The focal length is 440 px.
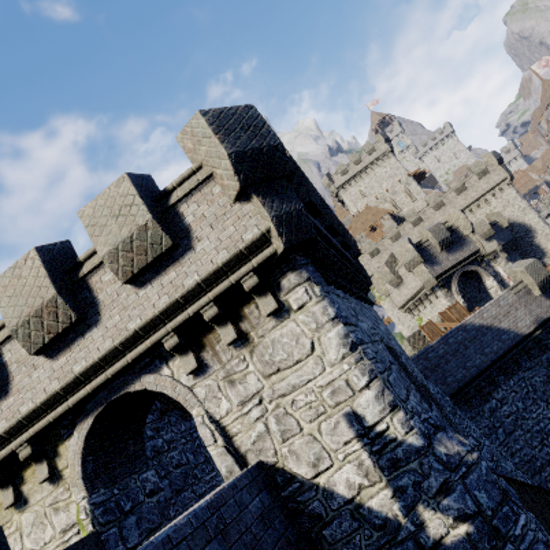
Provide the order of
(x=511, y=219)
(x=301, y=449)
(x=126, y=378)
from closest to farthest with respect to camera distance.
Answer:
(x=301, y=449)
(x=126, y=378)
(x=511, y=219)

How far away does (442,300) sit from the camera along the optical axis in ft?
97.1

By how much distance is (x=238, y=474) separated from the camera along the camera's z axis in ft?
25.4

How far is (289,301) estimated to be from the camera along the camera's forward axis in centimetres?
852

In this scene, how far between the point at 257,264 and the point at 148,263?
220 cm

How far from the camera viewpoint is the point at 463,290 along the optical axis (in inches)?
1310

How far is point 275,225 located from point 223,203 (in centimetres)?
124

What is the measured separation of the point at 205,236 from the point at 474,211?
46.4 metres

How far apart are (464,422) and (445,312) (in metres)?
14.4

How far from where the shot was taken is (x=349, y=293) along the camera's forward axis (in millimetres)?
11934

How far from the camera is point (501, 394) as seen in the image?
2274 centimetres

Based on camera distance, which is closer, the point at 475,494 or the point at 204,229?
the point at 475,494

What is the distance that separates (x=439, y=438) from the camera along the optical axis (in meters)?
7.74

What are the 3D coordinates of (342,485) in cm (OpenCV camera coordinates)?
(122, 369, 778)

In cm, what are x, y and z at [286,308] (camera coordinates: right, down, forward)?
(25, 63, 852)

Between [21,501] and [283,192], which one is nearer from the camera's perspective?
[283,192]

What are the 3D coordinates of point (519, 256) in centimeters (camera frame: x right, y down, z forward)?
(2542, -201, 4358)

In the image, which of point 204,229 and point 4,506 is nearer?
point 204,229

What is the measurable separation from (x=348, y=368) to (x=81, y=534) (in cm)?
645

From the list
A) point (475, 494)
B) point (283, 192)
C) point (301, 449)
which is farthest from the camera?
point (283, 192)

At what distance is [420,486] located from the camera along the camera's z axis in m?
7.36

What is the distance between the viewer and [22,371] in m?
9.76

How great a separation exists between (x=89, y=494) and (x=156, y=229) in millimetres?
5619
